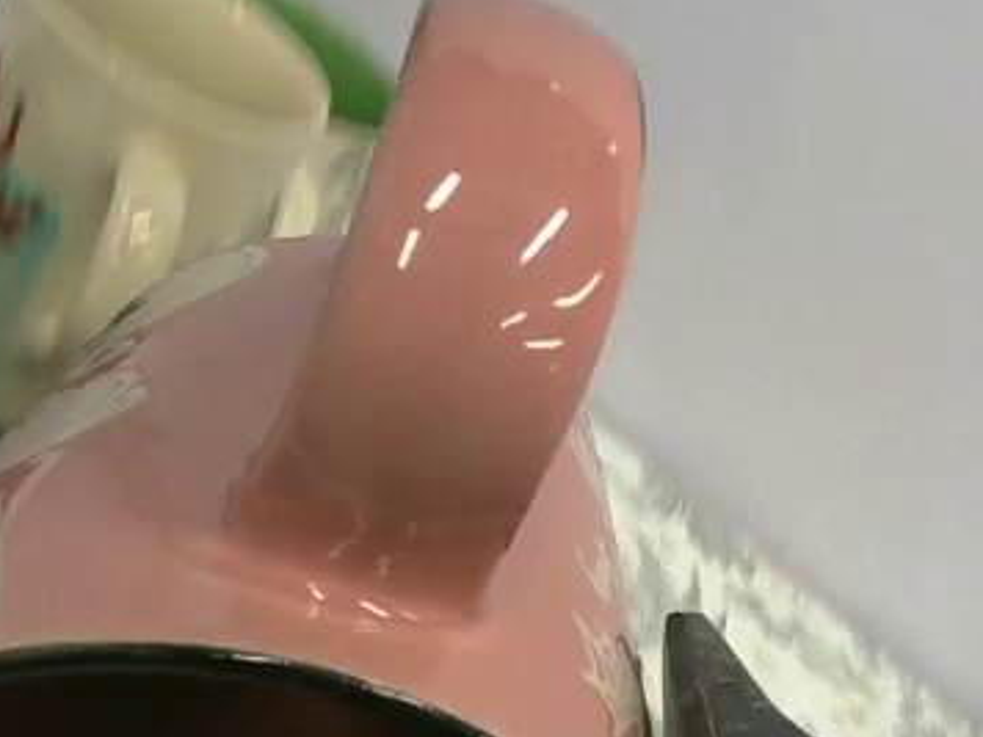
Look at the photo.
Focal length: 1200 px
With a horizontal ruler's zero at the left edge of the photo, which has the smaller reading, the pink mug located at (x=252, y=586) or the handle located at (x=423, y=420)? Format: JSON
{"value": "the pink mug"}
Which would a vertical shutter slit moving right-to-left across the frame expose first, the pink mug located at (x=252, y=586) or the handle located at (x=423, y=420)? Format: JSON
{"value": "the handle"}
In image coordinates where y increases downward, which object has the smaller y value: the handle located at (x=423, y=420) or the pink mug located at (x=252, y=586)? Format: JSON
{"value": "the handle"}
